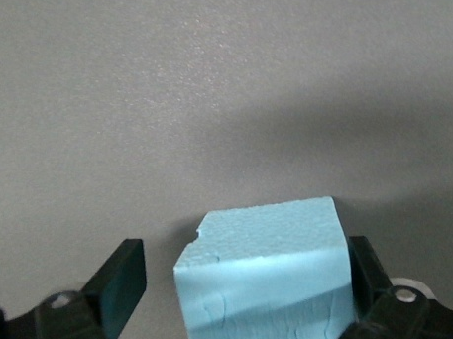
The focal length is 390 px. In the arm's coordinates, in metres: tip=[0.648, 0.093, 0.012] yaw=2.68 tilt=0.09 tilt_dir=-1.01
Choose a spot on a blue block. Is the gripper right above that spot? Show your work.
Blue block: at (267, 280)
Spot straight below the gripper: (247, 265)
Gap right in the image ≈ 0.013 m
Gap up in the image ≈ 0.013 m, ignoring height (the point only appears below the landing spot because of the viewpoint)
Image right, in the arm's axes = (cos(yaw), sin(yaw)) = (cos(2.68), sin(2.68)) = (-0.895, 0.445)
Image up, in the arm's axes = (-sin(yaw), cos(yaw)) = (-0.445, -0.895)
Move = gap right × image right + gap up × image up = 0.013 × (-0.895, 0.445) + 0.013 × (-0.445, -0.895) = (-0.017, -0.006) m
New position = tip + move = (0.648, 0.093) + (-0.017, -0.006) = (0.631, 0.087) m
Length of the move = √((-0.017)² + (-0.006)²) = 0.018 m
Lined up (within 0.02 m)? 0.018 < 0.02, so yes
